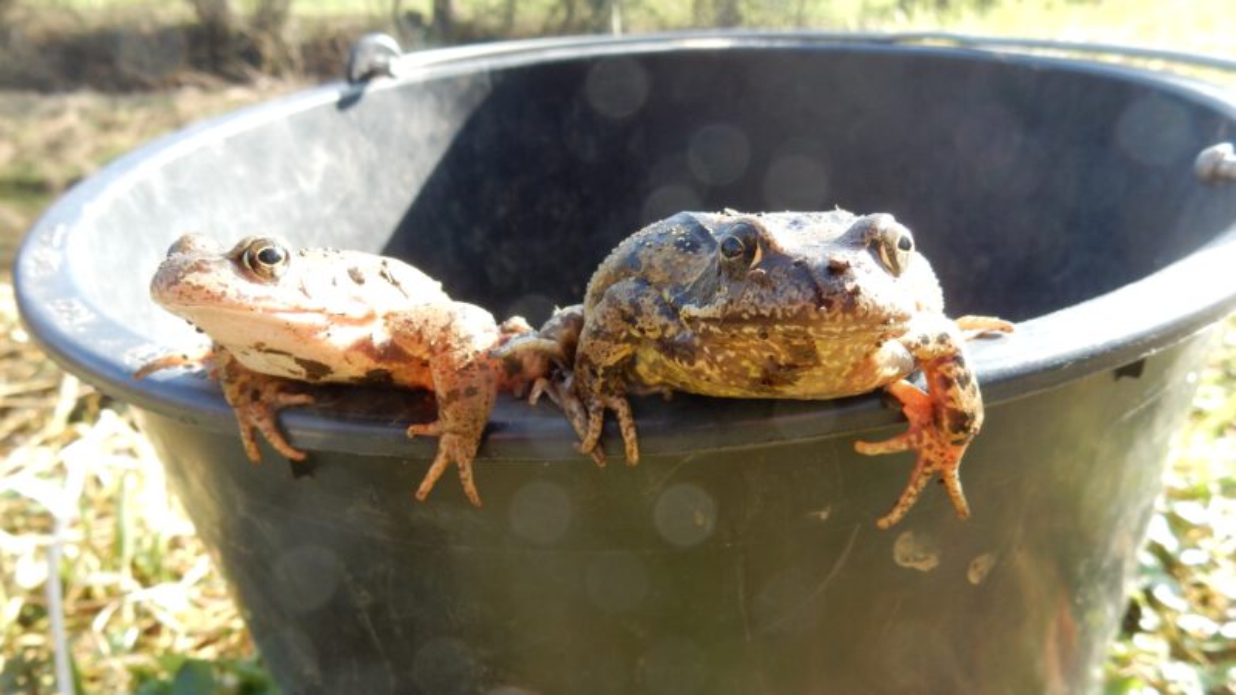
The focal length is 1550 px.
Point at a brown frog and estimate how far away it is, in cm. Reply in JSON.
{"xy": [782, 331], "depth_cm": 21.3}
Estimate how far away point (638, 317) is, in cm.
23.7
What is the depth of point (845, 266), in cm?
21.0
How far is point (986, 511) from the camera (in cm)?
24.1
